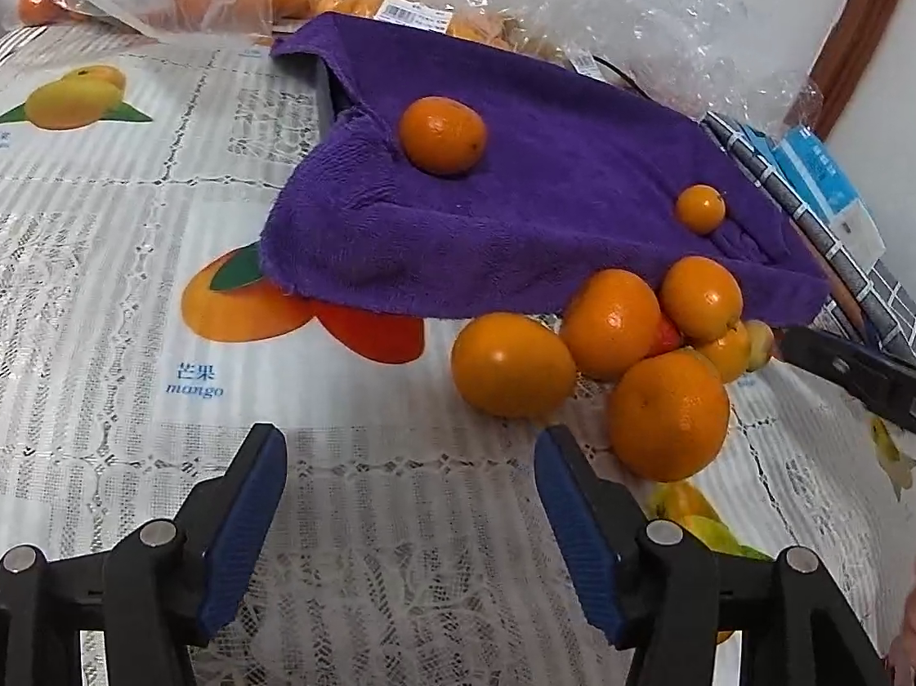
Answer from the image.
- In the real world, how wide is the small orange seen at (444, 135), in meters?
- 0.041 meters
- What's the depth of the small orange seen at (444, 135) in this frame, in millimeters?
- 216 millimeters
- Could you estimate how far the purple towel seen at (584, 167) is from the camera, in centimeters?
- 29.5 centimeters
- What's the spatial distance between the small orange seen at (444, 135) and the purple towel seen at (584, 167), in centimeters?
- 12.4 centimeters
